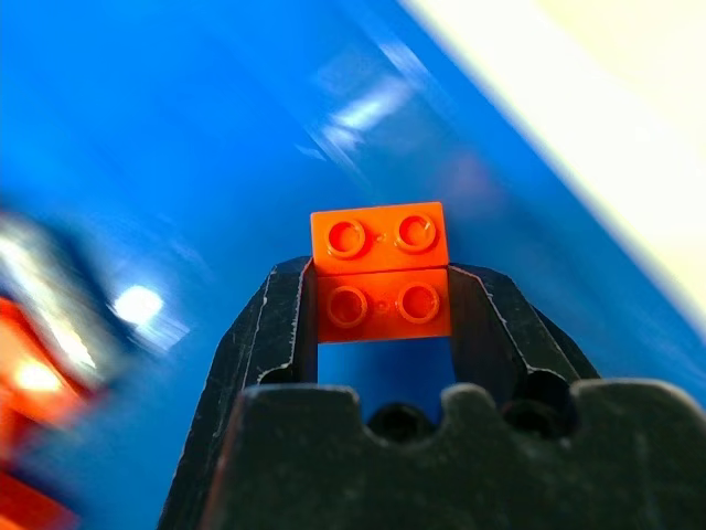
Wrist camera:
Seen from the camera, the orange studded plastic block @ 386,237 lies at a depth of 4.1 inches.
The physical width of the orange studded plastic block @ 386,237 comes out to 0.6 inches.
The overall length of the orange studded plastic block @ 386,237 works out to 1.3 inches.
